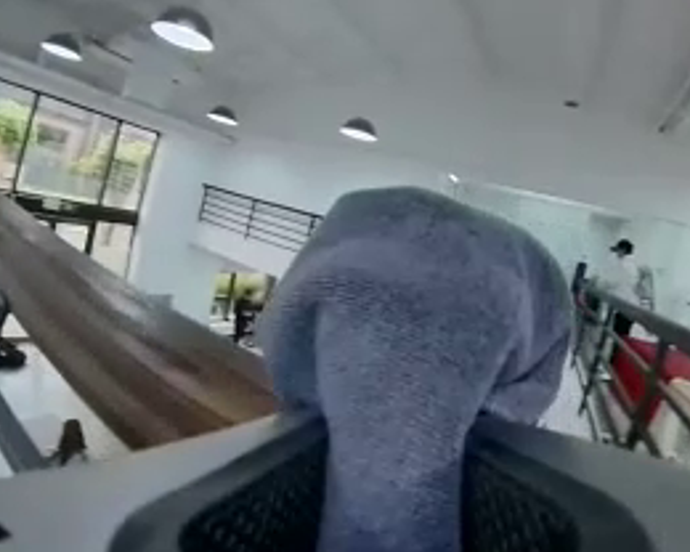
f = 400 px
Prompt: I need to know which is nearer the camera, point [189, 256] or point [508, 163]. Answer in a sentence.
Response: Comparing point [189, 256] with point [508, 163], the nearer to the camera is point [508, 163].

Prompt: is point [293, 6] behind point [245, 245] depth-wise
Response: No.

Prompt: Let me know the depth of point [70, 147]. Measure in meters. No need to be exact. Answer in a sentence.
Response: The z-distance from the camera to point [70, 147] is 6.4m.

